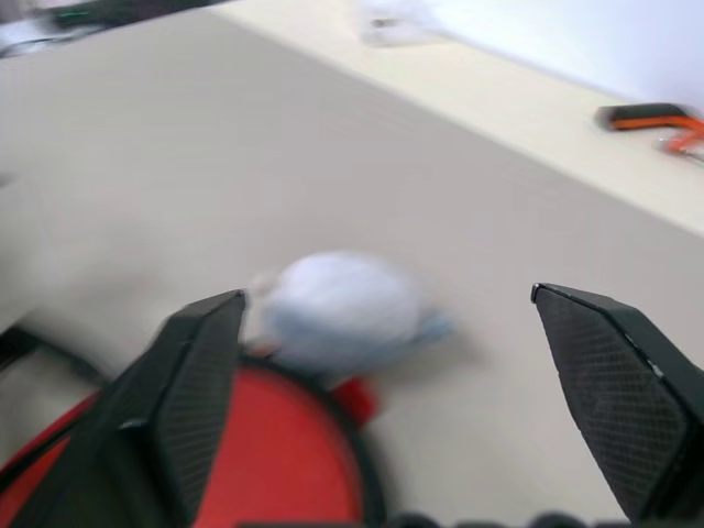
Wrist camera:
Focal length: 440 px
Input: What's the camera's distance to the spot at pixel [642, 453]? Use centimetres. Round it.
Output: 7 cm
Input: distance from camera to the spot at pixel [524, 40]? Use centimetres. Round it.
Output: 57 cm
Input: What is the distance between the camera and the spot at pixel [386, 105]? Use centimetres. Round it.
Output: 48 cm
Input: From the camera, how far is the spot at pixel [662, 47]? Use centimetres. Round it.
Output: 47 cm
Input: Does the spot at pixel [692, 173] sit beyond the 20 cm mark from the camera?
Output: yes
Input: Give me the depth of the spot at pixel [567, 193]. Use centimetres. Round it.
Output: 39 cm
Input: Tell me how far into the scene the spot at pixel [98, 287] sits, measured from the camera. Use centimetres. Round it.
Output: 29 cm
